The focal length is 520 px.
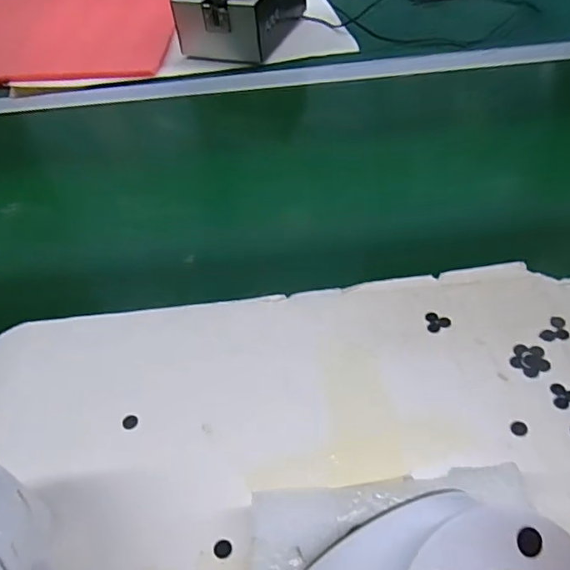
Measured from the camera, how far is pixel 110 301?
1581mm

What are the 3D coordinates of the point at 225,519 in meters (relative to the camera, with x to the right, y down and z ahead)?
(-0.035, 0.139, 0.305)

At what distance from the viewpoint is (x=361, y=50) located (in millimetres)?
744

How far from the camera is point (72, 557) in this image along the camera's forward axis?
0.962 ft

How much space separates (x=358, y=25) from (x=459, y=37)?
0.142 meters

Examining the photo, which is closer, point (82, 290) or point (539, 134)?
point (539, 134)

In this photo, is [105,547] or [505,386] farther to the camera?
[505,386]

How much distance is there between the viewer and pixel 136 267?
151.5cm

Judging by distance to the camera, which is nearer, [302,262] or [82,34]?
[82,34]

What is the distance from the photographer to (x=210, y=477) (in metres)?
0.325

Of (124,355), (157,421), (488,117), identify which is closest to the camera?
(157,421)

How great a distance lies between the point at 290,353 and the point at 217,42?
513 mm

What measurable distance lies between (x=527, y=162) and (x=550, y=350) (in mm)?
1133

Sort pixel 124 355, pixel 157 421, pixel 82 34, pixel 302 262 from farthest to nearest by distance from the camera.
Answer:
pixel 302 262 > pixel 82 34 > pixel 124 355 > pixel 157 421

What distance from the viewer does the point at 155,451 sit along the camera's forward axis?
340 mm

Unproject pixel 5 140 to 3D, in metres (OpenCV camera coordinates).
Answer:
(-0.621, -0.320, 1.166)

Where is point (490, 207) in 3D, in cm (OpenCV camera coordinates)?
(54.9, -20.7, 141.3)

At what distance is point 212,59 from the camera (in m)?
0.733

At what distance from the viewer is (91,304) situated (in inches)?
61.59

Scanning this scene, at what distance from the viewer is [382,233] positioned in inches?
55.74

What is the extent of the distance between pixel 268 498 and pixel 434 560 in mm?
129

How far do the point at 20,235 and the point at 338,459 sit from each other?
1.189m

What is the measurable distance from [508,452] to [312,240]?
1170 millimetres
